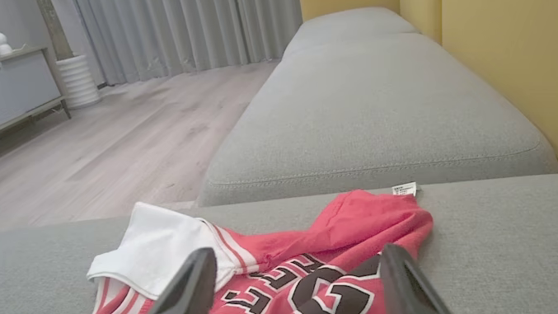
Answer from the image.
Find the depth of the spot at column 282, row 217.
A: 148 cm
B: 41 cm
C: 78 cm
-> B
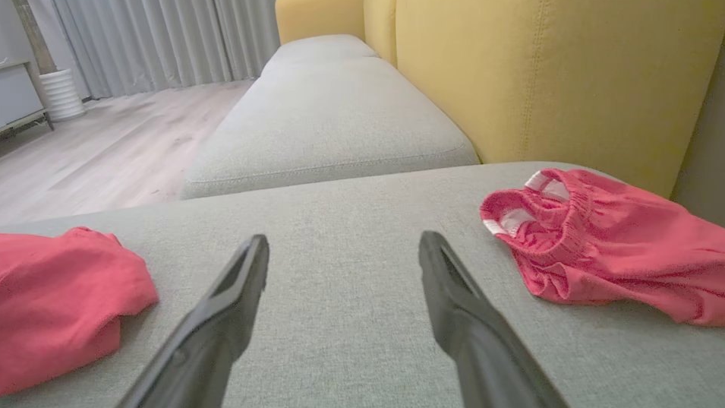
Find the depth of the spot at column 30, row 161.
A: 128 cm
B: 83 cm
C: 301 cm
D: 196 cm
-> D
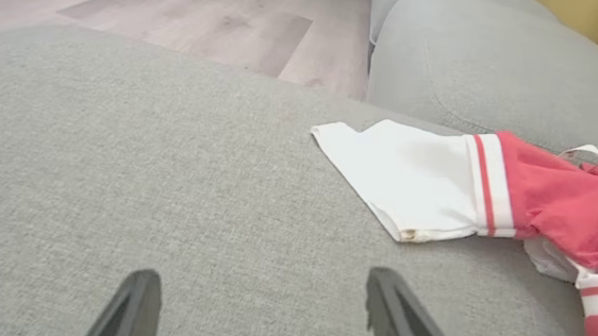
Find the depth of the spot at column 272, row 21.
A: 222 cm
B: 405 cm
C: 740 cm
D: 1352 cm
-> A
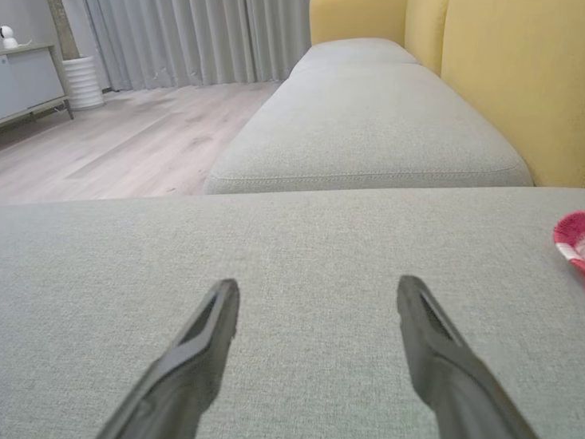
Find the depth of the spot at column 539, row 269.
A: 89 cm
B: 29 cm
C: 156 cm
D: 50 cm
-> B
